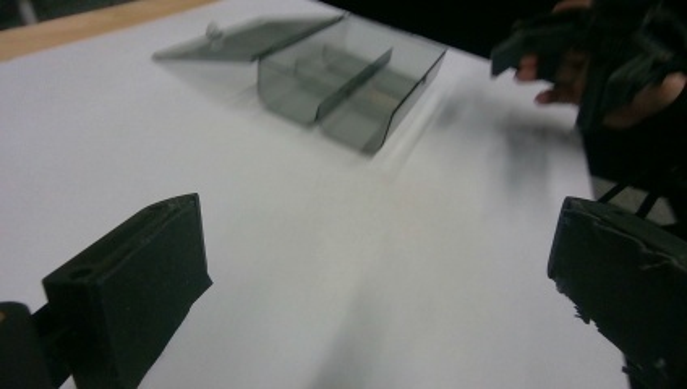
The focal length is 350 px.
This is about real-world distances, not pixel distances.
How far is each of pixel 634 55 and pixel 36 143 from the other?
432 millimetres

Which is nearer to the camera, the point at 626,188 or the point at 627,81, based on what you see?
the point at 627,81

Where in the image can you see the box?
[341,80]

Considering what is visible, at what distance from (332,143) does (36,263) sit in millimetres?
207

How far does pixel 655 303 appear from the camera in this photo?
6.2 centimetres

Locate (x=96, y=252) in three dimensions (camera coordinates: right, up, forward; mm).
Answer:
(-45, -11, 64)

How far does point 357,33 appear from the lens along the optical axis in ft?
1.378

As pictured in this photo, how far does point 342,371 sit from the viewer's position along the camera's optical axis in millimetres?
167

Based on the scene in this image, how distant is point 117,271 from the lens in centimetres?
6.0

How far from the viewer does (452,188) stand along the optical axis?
28.8 centimetres

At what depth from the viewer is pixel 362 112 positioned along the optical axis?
27.2 centimetres

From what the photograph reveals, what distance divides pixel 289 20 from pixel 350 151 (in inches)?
11.28

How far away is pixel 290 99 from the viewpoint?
295 millimetres

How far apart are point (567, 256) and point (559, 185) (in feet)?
0.939

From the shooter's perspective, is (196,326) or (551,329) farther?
(551,329)

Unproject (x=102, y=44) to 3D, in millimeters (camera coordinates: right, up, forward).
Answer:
(-236, 148, 343)

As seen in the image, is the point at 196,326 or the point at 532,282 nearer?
the point at 196,326

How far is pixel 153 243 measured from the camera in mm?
70
